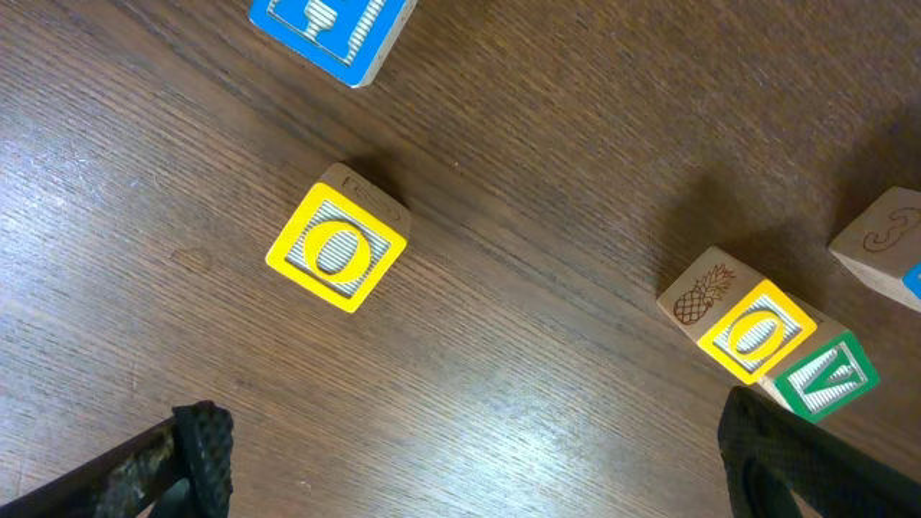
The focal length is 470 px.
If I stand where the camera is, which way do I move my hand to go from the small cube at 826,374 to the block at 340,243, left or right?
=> Left
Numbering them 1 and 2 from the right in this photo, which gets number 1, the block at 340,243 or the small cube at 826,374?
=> The small cube
